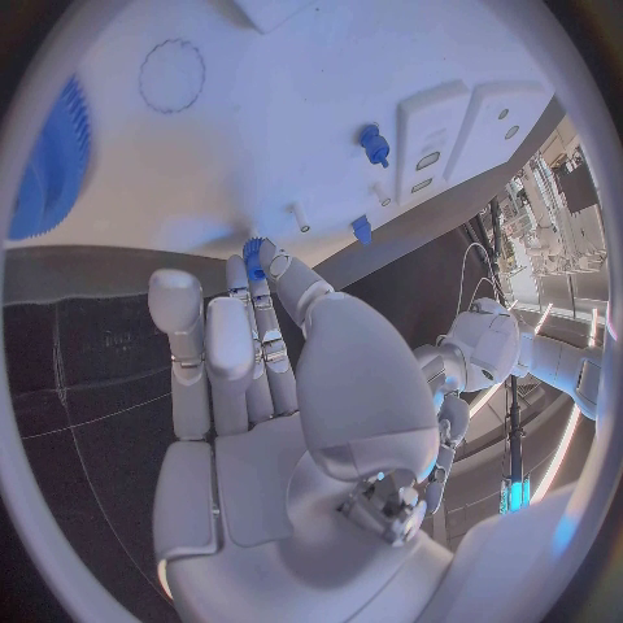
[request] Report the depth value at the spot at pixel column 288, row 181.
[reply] about 101 millimetres
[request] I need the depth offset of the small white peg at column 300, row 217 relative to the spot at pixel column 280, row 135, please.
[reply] about 55 millimetres
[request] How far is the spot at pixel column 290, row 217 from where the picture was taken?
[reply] about 140 millimetres
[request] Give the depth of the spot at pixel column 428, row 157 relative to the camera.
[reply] about 102 millimetres
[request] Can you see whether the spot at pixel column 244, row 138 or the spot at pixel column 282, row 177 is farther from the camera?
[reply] the spot at pixel column 282, row 177
